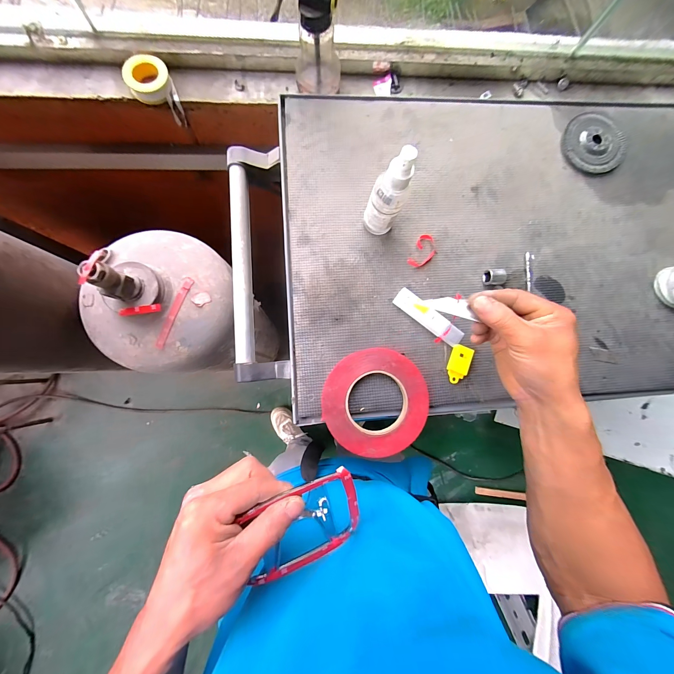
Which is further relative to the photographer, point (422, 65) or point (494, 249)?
point (422, 65)

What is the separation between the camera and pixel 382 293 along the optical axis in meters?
0.390

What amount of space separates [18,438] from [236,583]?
1.675 m

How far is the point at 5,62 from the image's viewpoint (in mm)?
410

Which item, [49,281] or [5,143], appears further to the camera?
[5,143]

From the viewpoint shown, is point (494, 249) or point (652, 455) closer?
point (494, 249)

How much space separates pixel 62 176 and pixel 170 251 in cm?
46.6

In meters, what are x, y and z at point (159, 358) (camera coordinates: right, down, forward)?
(-0.282, 0.034, 0.452)

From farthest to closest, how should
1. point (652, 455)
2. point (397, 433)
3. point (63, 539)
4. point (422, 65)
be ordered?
1. point (63, 539)
2. point (652, 455)
3. point (422, 65)
4. point (397, 433)

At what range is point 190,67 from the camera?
43.4 cm

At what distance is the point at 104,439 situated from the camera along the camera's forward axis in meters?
1.253

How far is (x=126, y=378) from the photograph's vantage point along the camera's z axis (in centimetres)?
125.9

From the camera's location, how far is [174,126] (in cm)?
47.5

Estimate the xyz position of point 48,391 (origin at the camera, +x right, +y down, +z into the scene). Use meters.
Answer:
(-1.235, 0.234, 1.215)

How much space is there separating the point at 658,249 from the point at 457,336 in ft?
1.156

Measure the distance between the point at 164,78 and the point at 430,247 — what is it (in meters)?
0.461

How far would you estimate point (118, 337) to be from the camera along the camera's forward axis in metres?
0.436

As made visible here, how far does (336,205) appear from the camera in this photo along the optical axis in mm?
395

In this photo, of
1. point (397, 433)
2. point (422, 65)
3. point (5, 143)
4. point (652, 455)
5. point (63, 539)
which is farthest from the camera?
point (63, 539)

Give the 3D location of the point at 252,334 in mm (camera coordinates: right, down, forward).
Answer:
(-123, -4, 412)

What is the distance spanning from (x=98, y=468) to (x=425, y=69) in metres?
1.747

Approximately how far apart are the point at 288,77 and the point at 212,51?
0.113m

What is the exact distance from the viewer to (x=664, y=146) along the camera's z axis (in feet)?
1.448
